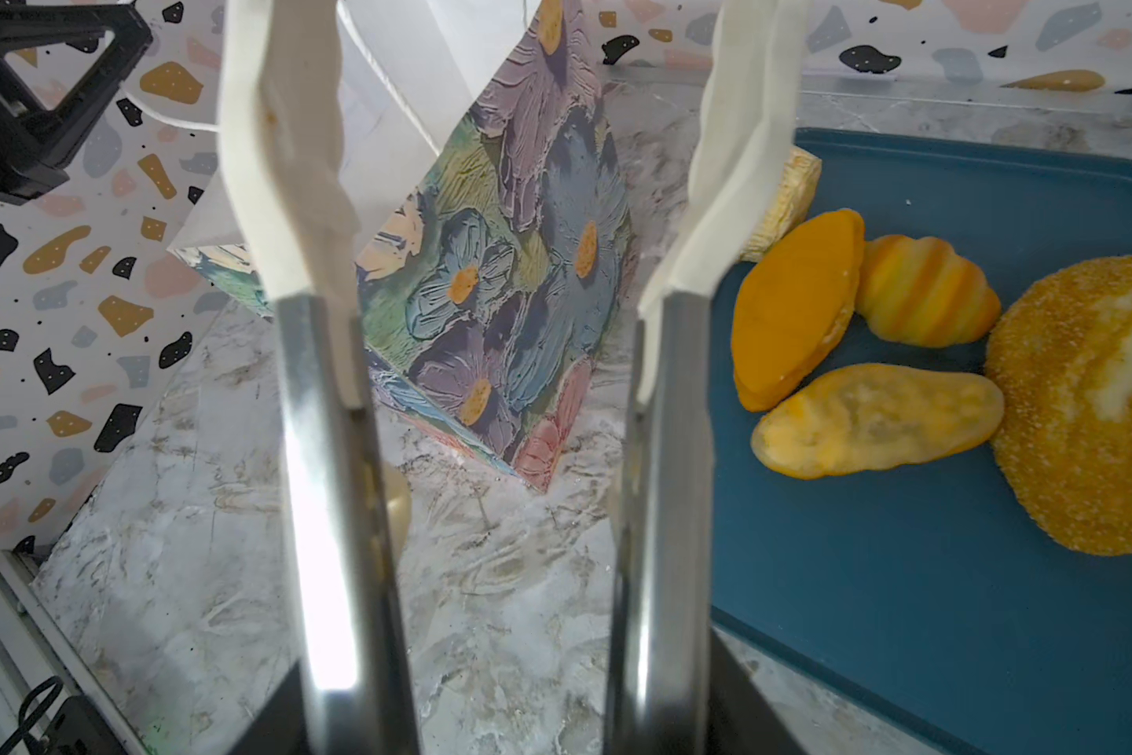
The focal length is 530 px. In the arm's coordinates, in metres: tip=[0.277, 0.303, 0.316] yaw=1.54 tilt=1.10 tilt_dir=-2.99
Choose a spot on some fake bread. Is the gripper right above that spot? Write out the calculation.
Fake bread: pixel (1118, 404)
Spot straight below the gripper: (673, 662)
Gap right in the picture ~ 0.243 m
Gap up in the picture ~ 0.097 m
Picture right, in the arm's axes = (cos(yaw), sin(yaw)) = (cos(1.54), sin(1.54)) = (0.031, 1.000)
Picture up, in the arm's axes = (-sin(yaw), cos(yaw)) = (-1.000, 0.031)
Move = gap right * picture right + gap up * picture up = 0.243 * (0.031, 1.000) + 0.097 * (-1.000, 0.031) = (-0.089, 0.246) m
New position = tip + move = (0.277, 0.303) + (-0.089, 0.246) = (0.188, 0.549) m
Distance to move = sqrt((-0.089)**2 + 0.246**2) = 0.262 m
Lined up (within 0.02 m)? 0.262 >= 0.02, so no
